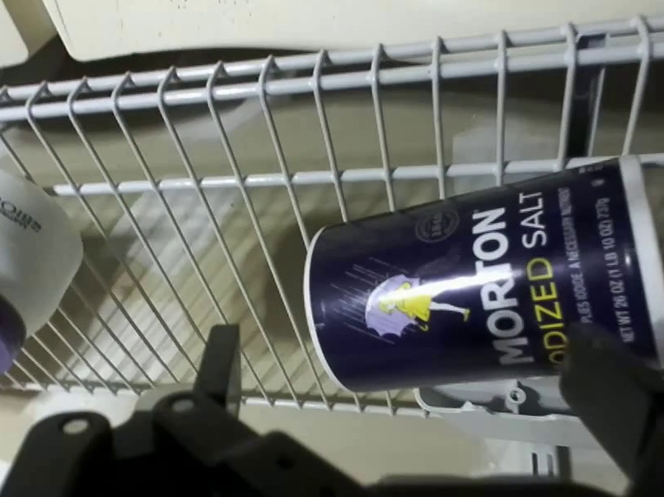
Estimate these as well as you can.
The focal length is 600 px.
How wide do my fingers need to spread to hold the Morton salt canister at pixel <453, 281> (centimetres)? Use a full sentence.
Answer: The width of the Morton salt canister at pixel <453, 281> is 7.6 cm.
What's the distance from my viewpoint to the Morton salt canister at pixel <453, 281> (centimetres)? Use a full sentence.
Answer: The Morton salt canister at pixel <453, 281> is at a depth of 23.4 cm.
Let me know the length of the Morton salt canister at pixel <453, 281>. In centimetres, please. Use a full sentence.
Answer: The actual length of the Morton salt canister at pixel <453, 281> is close to 13.4 cm.
